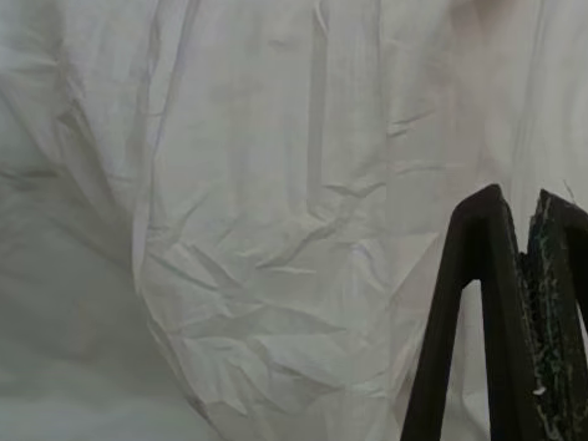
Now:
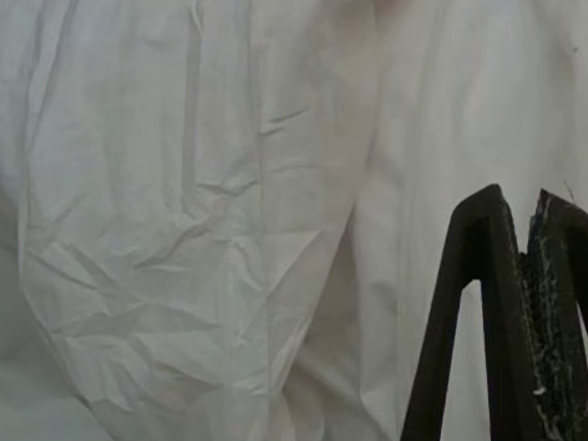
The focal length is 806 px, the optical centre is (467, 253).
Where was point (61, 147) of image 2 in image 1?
[185, 147]
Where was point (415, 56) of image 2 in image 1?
[519, 59]
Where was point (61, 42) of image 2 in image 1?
[183, 43]
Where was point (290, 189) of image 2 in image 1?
[415, 191]
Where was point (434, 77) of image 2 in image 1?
[540, 81]
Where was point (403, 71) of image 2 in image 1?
[507, 74]
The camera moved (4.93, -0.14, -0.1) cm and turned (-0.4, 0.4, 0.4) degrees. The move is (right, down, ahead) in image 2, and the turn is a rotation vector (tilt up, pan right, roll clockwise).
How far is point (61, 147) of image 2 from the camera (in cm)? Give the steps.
In image 1: (185, 147)
Lens distortion: small
Corrected for the turn = (185, 147) rotated by (0.4, -0.4, -0.4) degrees = (178, 143)
Disparity in x = 178 - 61 = 117 px
Pixels from centre = 178 - 467 = -289 px
Depth = (focal length · move right - pixels from centre · move ahead) / disparity = (806 · 4.93 - (-289) · (-0.1)) / 117 = (3973.58 - 28.9) / 117 = 3944.68 / 117 = 33.7 cm
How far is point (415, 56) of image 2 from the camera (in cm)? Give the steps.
In image 1: (519, 59)
Lens distortion: small
Corrected for the turn = (519, 59) rotated by (0.4, -0.4, -0.4) degrees = (512, 53)
Disparity in x = 512 - 415 = 97 px
Pixels from centre = 512 - 467 = 45 px
Depth = (focal length · move right - pixels from centre · move ahead) / disparity = (806 · 4.93 - 45 · (-0.1)) / 97 = (3973.58 - (-4.5)) / 97 = 3978.08 / 97 = 41.0 cm
